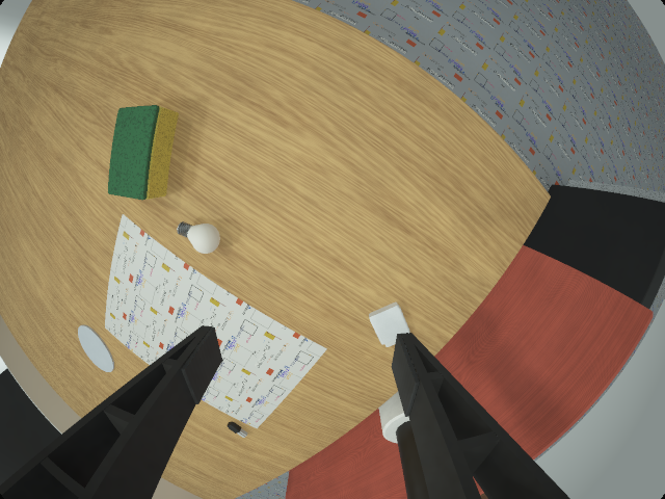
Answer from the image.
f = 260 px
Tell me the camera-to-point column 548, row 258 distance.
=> Approx. 42.1 cm.
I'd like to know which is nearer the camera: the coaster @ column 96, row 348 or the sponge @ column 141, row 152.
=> The sponge.
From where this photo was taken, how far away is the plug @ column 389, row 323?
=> Approx. 25.5 cm.
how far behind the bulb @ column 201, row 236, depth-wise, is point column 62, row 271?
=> Approx. 5.0 cm.
